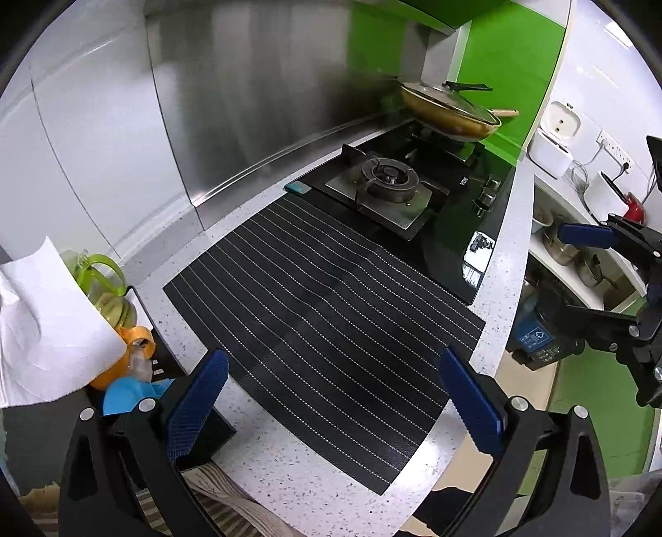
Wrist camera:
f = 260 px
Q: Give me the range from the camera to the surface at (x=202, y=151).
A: about 0.331 m
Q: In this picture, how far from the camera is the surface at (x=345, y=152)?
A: about 0.510 m
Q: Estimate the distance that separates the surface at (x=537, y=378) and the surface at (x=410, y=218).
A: about 1.384 m
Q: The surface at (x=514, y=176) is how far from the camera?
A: about 0.660 m
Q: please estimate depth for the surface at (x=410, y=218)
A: about 0.454 m
